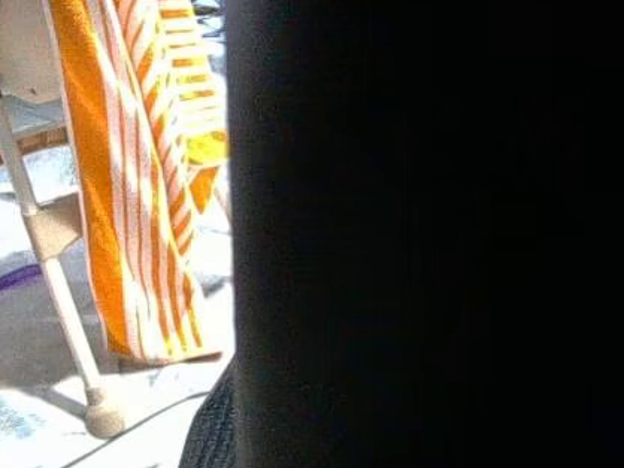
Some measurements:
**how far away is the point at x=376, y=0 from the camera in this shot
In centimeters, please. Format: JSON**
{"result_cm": 4.5}

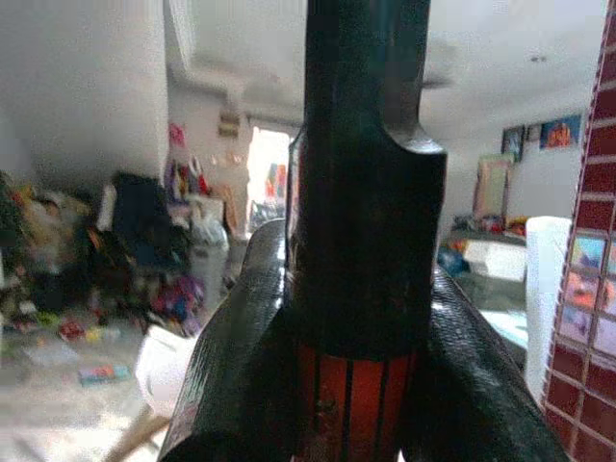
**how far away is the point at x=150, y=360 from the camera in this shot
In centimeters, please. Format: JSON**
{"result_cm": 89.7}

